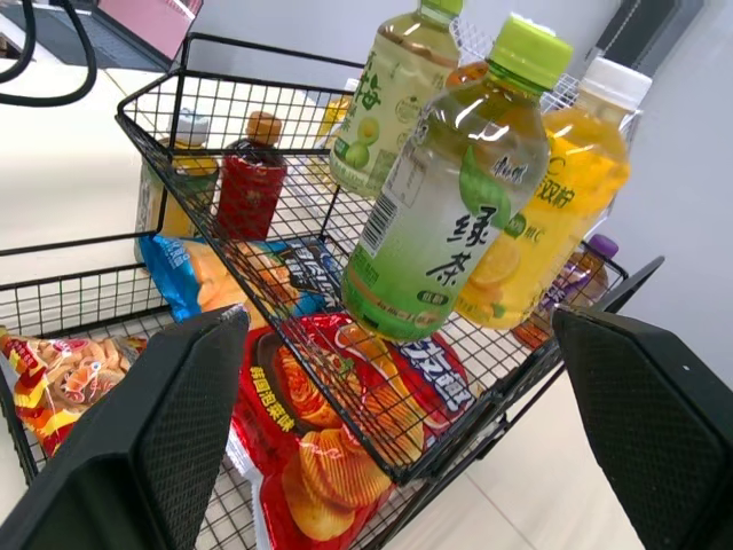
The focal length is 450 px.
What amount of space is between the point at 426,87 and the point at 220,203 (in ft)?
0.708

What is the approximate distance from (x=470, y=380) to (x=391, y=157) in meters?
0.173

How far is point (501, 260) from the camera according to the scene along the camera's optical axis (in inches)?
9.78

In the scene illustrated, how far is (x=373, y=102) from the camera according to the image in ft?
0.974

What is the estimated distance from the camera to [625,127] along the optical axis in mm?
220

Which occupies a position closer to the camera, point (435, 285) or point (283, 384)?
point (435, 285)

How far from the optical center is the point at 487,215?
7.24 inches

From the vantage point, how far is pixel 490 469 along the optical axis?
391 mm

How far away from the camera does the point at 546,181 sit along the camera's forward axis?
0.713 feet

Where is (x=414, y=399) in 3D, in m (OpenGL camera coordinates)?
(0.029, -0.079, -0.292)

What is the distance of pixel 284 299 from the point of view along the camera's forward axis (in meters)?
0.329

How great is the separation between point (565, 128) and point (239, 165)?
0.268 meters

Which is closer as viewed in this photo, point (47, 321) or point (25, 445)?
point (25, 445)

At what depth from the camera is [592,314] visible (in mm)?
93

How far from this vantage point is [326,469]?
0.804 feet

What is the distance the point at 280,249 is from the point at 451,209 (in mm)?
206

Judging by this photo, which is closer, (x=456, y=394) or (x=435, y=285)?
(x=435, y=285)

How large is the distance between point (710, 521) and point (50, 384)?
0.287m

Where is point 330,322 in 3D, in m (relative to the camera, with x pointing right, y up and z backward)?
(-0.028, -0.031, -0.314)

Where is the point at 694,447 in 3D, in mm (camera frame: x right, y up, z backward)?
(45, -23, -61)

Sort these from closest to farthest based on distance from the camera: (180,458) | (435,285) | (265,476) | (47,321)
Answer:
1. (180,458)
2. (435,285)
3. (265,476)
4. (47,321)

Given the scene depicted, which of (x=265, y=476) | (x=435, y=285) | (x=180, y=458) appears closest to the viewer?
(x=180, y=458)

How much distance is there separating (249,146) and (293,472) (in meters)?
0.279
